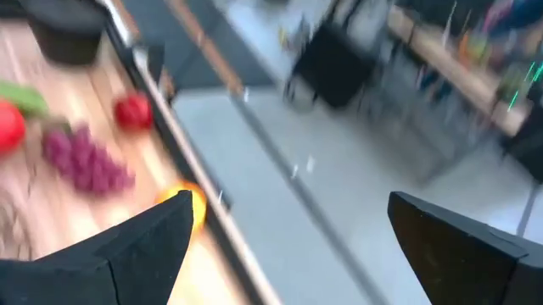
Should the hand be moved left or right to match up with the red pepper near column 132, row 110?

left

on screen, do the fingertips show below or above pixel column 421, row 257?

above

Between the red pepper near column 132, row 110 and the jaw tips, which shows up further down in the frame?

the jaw tips

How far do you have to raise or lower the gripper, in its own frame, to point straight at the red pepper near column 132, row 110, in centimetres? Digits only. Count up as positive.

-3.1

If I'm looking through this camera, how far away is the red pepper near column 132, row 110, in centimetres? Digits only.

42.8

